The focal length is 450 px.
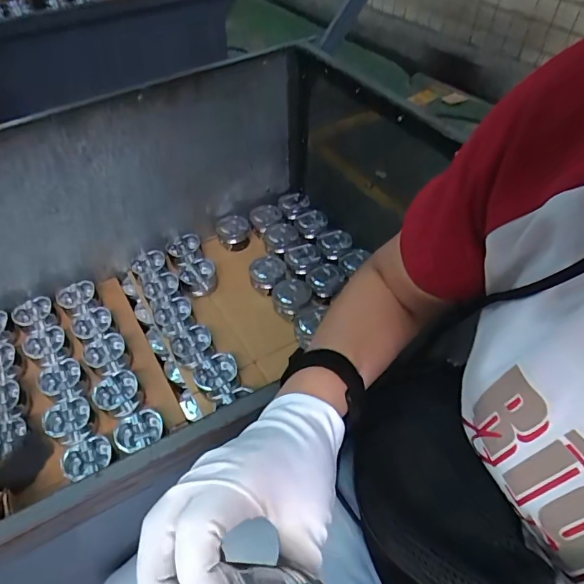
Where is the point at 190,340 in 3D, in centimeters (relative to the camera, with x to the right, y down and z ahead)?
(-20.6, 9.8, 89.7)

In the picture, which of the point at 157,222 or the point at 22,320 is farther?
the point at 157,222

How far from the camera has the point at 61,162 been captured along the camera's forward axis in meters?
0.834

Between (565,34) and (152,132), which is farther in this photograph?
(565,34)

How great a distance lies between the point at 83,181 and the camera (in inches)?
35.15

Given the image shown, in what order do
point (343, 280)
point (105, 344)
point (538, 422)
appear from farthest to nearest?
point (343, 280)
point (105, 344)
point (538, 422)

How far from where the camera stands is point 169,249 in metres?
1.071

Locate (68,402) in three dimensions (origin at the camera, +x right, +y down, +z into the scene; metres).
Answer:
(-0.420, 0.207, 0.806)

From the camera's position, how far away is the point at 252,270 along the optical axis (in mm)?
1008

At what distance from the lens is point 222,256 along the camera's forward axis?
1113mm

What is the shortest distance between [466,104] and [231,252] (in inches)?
64.68

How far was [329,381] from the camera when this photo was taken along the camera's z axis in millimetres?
331

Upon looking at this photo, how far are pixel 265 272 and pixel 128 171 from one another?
354 mm

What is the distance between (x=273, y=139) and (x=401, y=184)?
0.894m

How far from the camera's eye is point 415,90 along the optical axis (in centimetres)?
219.0

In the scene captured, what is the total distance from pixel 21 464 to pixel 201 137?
73.1 cm

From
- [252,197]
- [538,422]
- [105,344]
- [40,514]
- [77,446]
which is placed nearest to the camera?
[538,422]

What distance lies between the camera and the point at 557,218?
0.228m

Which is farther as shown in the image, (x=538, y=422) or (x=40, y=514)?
(x=40, y=514)

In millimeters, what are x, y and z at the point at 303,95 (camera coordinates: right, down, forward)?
(22, -439, 1047)

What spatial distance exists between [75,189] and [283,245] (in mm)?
461

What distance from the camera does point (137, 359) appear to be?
89.1 cm

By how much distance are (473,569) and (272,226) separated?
945 mm
